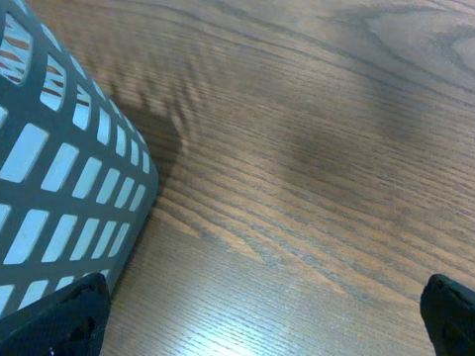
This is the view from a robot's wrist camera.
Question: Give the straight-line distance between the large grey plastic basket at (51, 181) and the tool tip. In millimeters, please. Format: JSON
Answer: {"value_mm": 120}

